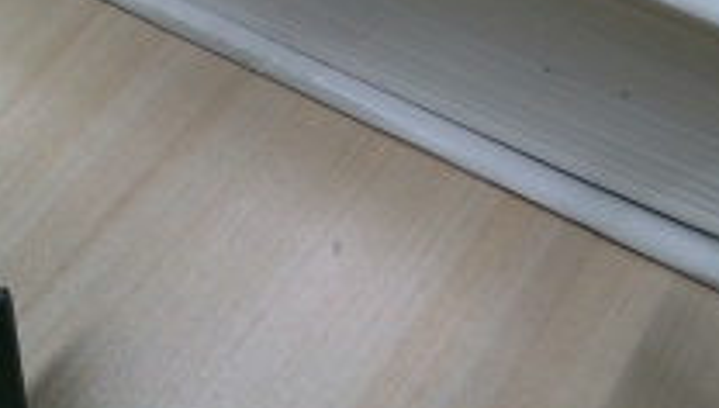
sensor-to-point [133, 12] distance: 5 inches.
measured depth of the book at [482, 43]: 4 inches.
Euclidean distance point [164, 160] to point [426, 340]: 2 inches.
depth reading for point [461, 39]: 4 inches.
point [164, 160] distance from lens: 5 inches.
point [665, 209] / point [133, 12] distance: 4 inches.
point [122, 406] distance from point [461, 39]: 3 inches.
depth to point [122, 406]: 4 inches.
